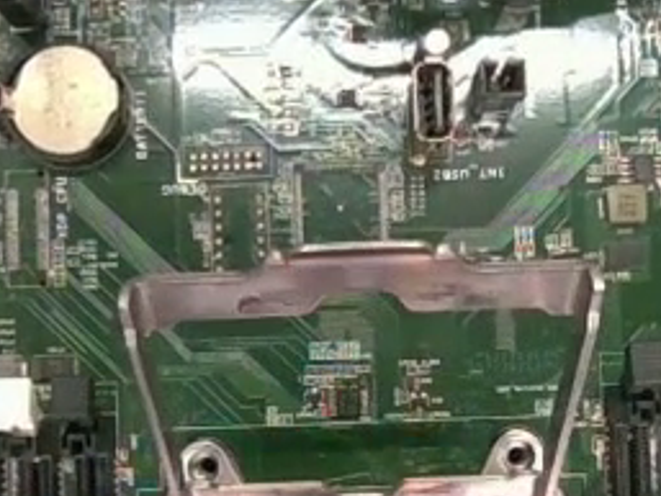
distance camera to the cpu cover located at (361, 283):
17.9cm.
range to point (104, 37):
19.2cm.
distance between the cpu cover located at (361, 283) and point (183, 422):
4.0cm.
